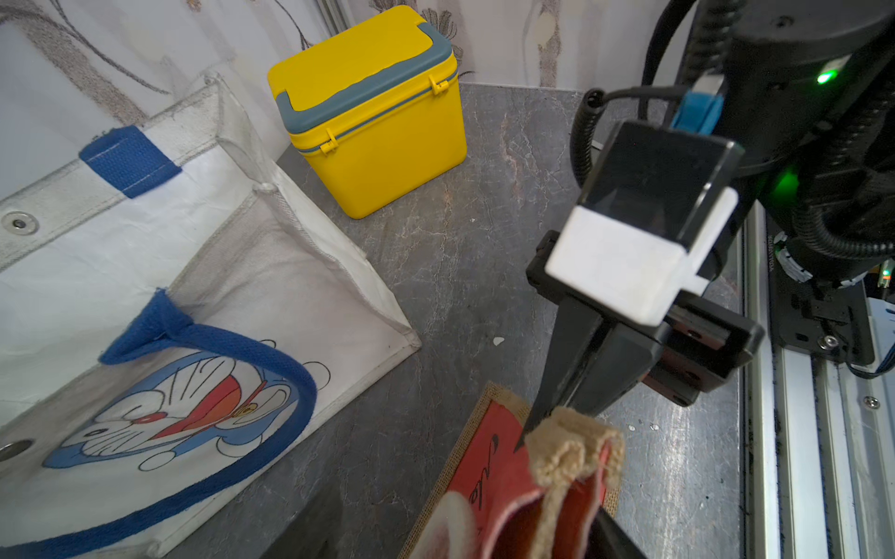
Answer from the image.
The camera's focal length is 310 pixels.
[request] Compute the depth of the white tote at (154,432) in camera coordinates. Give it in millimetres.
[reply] Somewhere near 220 millimetres.
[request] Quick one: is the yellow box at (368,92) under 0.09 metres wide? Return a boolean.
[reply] false
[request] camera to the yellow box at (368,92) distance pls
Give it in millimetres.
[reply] It's about 331 millimetres away.
